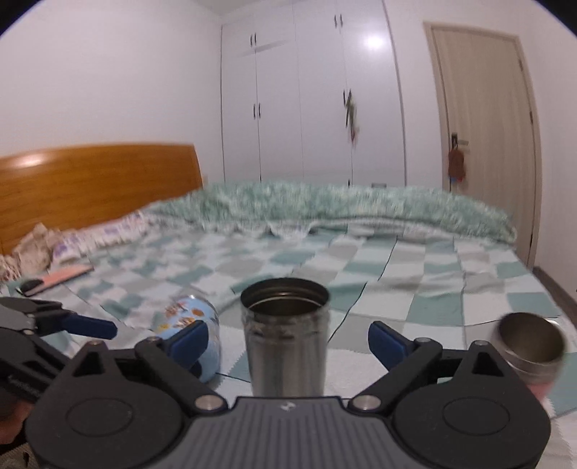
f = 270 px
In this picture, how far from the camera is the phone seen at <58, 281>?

62.8 cm

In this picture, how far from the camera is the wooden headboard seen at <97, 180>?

130.2 cm

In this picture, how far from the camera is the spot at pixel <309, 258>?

72.3 cm

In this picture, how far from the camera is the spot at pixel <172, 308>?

32.4 cm

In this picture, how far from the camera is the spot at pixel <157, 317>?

39.5 cm

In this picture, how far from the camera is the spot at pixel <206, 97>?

218.1 cm

